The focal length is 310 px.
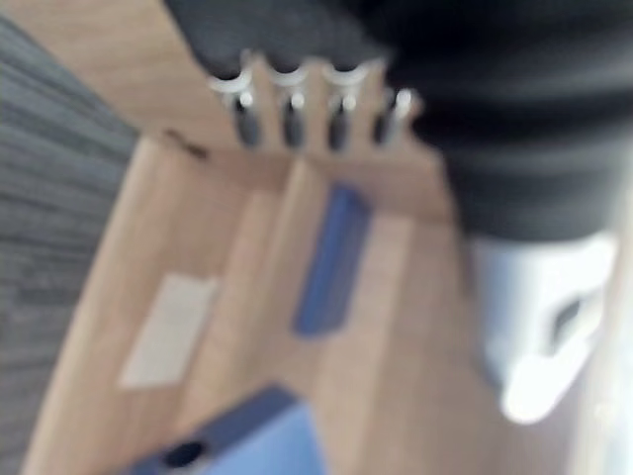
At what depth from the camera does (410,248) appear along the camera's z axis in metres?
0.663

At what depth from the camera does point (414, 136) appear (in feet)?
0.258

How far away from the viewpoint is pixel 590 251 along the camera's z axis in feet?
0.349

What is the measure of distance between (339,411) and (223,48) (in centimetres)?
67.3

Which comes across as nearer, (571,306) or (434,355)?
(571,306)

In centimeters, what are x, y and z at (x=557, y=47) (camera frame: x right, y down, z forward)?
(4.7, -4.2, 6.2)

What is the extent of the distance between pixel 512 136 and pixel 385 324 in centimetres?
59.9

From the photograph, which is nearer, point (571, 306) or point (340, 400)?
point (571, 306)

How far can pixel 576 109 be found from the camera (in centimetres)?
7.3

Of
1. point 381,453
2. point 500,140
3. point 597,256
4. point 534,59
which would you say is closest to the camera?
point 534,59

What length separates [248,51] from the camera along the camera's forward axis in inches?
3.33

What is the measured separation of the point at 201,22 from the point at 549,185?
0.103 metres

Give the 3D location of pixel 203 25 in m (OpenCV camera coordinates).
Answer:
(-0.029, -0.056, 0.076)

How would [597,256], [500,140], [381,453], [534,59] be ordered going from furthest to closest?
[381,453] > [597,256] > [500,140] > [534,59]

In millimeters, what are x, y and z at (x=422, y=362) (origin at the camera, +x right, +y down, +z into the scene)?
(195, 211, 608)

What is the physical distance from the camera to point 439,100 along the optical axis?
68 millimetres

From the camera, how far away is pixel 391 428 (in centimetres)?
59.8

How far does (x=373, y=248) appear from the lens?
27.12 inches

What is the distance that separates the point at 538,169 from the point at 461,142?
0.096ft

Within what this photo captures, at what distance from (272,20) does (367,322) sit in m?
0.629

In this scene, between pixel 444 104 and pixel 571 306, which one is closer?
pixel 444 104

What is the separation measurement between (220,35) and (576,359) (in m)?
0.273

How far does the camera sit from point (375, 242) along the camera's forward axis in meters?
0.691
